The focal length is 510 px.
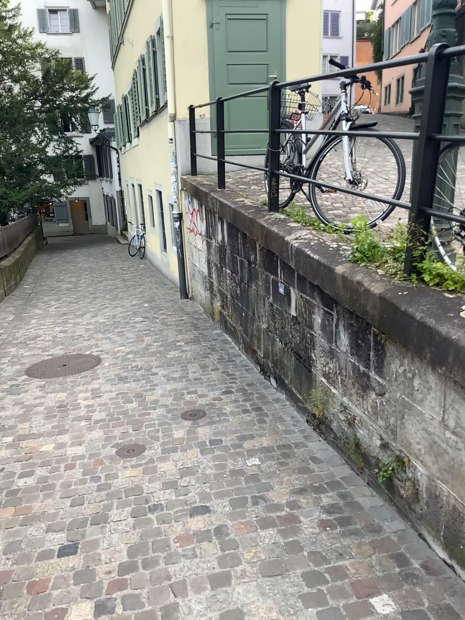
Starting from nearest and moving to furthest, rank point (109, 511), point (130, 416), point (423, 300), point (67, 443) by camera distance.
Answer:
1. point (423, 300)
2. point (109, 511)
3. point (67, 443)
4. point (130, 416)

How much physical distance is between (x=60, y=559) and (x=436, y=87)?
2.59m

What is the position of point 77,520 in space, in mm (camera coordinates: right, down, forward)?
(-776, 1096, 2594)

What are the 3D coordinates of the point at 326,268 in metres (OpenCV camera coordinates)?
(0.51, -0.19, 2.77)

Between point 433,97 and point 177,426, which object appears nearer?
point 433,97

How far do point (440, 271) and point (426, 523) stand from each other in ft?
3.58

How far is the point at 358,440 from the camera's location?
9.06 feet

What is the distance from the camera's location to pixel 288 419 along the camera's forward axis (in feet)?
11.8

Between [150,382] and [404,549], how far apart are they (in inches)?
107

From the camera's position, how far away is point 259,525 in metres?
2.46

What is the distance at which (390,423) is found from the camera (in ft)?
8.09

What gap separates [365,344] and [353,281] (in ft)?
1.13

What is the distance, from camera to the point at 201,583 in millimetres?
2105

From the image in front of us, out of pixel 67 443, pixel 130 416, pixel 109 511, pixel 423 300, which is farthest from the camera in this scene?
pixel 130 416

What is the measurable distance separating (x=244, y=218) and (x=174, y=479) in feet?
7.29

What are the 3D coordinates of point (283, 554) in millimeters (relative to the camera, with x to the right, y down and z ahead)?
(227, 1099, 2250)

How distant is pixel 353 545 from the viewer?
7.47ft

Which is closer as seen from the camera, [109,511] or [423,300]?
[423,300]

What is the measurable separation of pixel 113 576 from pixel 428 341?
162cm

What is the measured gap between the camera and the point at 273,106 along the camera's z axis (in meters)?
3.91

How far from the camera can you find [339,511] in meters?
2.52

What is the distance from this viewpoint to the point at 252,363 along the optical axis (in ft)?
16.0
